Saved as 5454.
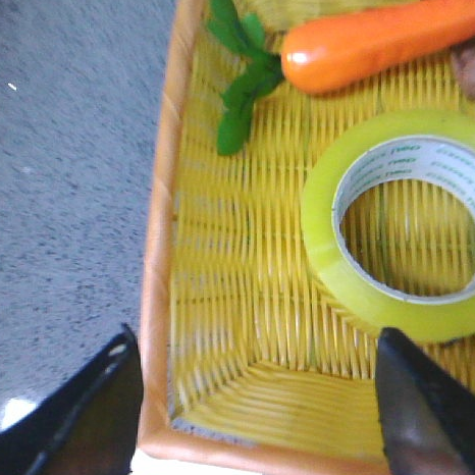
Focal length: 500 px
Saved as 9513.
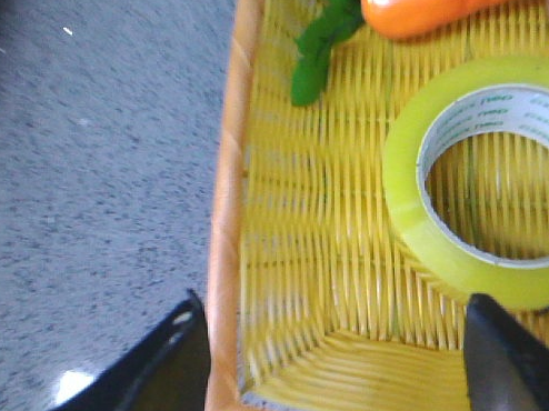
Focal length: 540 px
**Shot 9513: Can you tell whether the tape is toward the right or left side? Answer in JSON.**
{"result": "right"}

